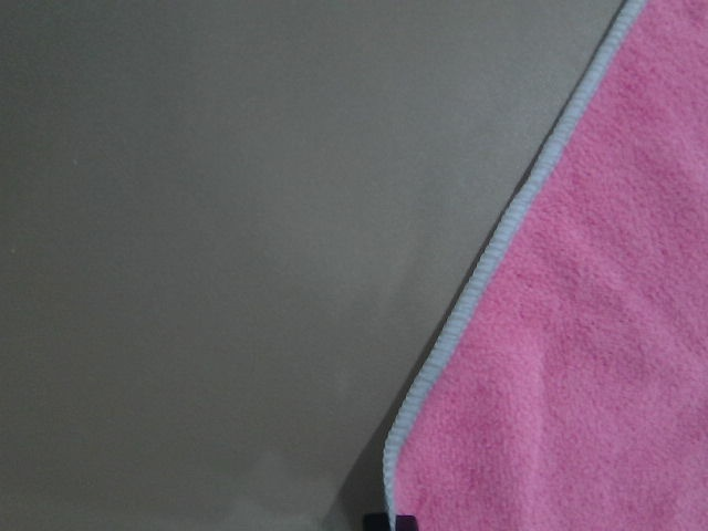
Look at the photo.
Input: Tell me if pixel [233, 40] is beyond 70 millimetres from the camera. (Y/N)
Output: Y
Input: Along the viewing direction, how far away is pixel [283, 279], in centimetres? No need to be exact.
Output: 16 centimetres
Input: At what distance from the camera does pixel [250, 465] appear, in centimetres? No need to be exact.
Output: 16 centimetres
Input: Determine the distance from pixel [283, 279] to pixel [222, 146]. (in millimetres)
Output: 44 millimetres
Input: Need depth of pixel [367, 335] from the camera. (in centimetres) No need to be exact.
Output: 17 centimetres
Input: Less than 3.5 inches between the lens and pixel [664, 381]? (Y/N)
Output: N
